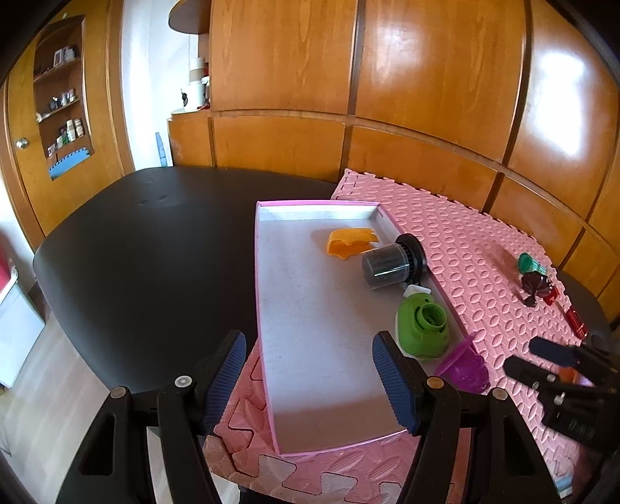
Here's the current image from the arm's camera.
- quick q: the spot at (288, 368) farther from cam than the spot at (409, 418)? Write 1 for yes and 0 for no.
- 1
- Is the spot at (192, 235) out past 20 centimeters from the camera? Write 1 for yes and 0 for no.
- 1
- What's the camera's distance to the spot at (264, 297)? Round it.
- around 24 centimeters
